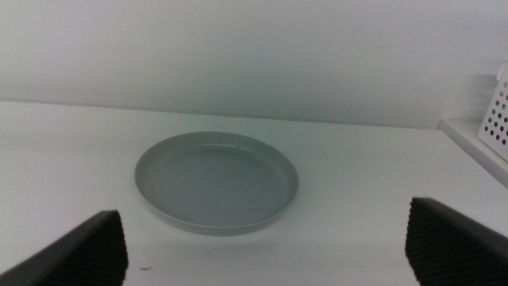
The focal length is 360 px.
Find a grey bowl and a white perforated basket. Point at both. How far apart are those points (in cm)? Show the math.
Grey bowl: at (216, 182), depth ~ 43.0 cm
White perforated basket: at (495, 111), depth ~ 56.1 cm
Difference in the image plane ~ 43.5 cm
Depth difference = 56.1 - 43.0 = 13.1 cm
Total distance = sqrt(difference in the image plane**2 + depth difference**2) = sqrt(43.5**2 + 13.1**2) = 45.4 cm
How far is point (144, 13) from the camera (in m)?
0.547
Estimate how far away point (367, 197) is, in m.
0.445
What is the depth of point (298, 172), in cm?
47.1
